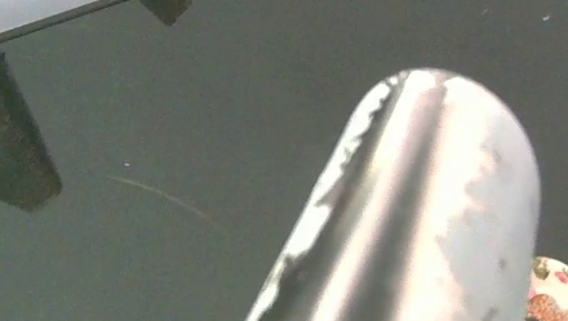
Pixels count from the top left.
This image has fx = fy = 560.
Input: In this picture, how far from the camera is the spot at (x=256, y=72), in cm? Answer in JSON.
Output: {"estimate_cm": 40.9}
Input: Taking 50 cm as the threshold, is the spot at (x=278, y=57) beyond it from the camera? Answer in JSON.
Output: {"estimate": false}
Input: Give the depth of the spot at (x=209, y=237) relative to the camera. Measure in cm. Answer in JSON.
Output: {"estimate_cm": 33.9}
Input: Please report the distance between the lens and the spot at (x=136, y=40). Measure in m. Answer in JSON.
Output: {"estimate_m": 0.441}
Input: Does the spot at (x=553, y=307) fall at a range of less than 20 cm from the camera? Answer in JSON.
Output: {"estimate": false}
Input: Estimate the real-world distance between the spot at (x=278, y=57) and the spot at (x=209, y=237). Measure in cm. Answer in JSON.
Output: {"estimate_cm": 14.7}
